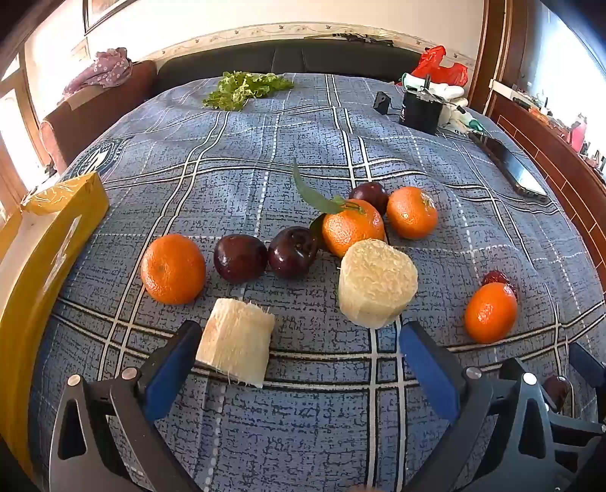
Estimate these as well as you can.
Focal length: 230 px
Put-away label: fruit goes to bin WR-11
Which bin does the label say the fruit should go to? WR-11
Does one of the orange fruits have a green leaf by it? Yes, it does.
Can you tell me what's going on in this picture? Black gripper jaws reach over a table with a blue plaid cloth, where small orange citrus fruits, dark red round fruits and two pale cut chunks are scattered, with leafy greens and other items farther back.
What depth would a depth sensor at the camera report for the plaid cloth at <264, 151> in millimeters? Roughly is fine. Approx. 208mm.
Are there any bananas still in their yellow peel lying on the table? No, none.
